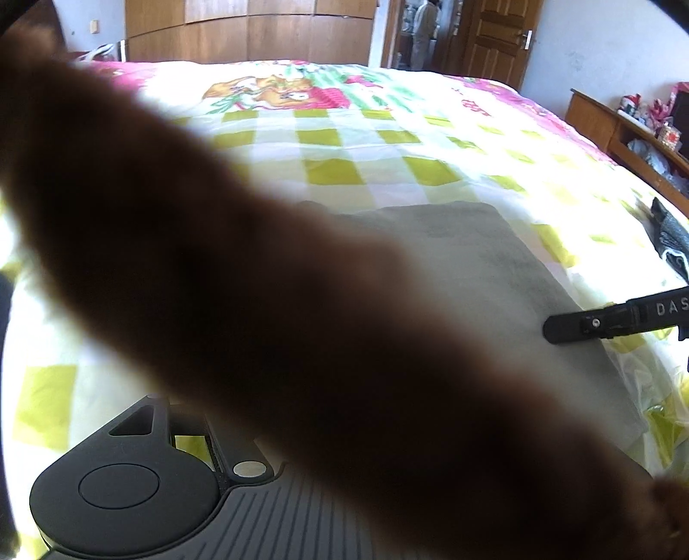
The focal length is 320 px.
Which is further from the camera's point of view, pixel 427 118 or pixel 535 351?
pixel 427 118

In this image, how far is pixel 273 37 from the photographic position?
1.537 meters

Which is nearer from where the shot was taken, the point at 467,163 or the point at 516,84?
the point at 467,163

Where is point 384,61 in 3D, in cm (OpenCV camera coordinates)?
(33.3, -198.5, 216.5)

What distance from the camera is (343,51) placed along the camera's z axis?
67.90 inches

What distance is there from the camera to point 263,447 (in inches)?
2.72

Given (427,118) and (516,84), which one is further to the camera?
(516,84)

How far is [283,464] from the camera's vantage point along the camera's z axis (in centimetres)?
6.4

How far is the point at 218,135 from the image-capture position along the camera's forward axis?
36.7cm

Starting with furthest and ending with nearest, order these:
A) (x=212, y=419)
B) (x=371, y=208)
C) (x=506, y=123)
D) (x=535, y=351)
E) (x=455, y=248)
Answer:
1. (x=506, y=123)
2. (x=371, y=208)
3. (x=455, y=248)
4. (x=535, y=351)
5. (x=212, y=419)

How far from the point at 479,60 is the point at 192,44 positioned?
92.83 inches

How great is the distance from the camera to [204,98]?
51.9 centimetres

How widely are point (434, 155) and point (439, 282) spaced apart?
252 mm

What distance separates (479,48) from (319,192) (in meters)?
3.052

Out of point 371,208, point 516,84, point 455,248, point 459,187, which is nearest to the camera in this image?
point 455,248

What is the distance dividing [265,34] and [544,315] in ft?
7.386

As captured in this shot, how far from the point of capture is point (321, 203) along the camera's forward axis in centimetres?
25.8

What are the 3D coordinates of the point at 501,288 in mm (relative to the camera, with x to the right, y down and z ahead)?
(100, -5, 189)

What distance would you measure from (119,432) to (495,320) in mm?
182

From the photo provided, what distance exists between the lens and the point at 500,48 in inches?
72.41

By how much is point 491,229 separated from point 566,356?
118 mm

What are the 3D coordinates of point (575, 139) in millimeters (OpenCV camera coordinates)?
(683, -467, 684)

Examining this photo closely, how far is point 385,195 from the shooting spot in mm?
282
